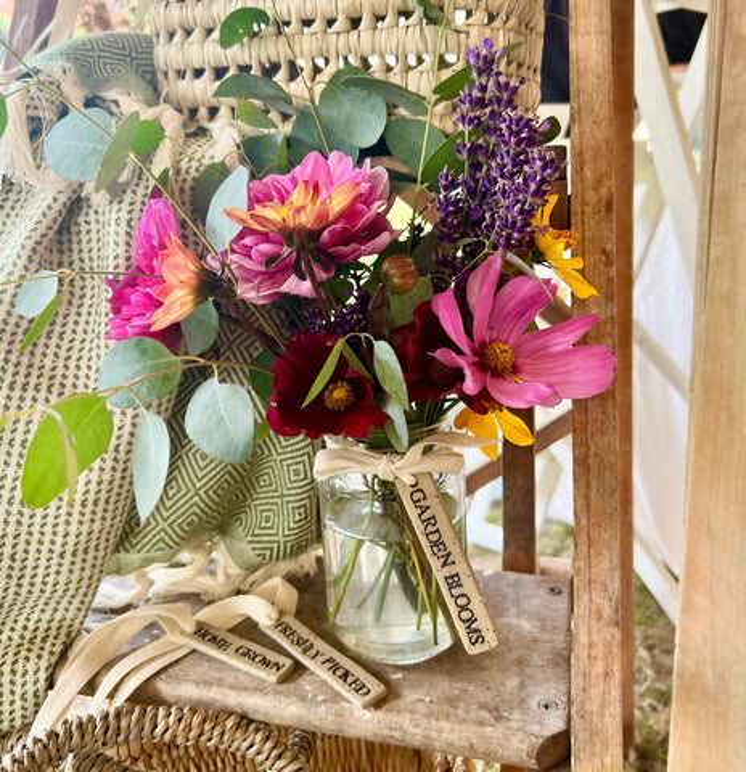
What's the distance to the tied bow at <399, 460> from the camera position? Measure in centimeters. 66.1 cm
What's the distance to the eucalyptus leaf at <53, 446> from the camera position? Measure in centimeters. 57.0 cm
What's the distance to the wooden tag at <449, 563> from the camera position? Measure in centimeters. 66.9 cm
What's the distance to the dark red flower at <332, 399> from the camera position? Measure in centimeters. 61.9 cm
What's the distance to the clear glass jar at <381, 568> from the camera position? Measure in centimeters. 69.5 cm
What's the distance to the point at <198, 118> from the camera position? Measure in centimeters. 74.7 cm
